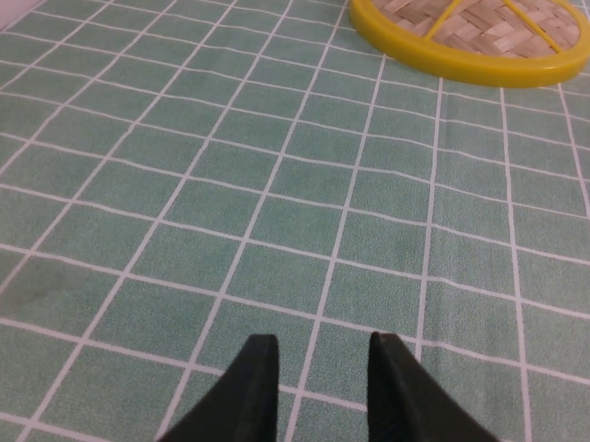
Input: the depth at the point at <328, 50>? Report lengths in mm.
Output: 473 millimeters
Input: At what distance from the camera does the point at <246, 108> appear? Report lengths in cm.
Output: 39.3 centimeters
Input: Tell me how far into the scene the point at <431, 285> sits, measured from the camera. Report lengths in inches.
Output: 11.4 inches
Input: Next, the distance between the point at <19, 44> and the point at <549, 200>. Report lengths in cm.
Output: 39.4 centimeters
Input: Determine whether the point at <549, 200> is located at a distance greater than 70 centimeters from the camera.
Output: no
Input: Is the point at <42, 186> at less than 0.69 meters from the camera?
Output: yes
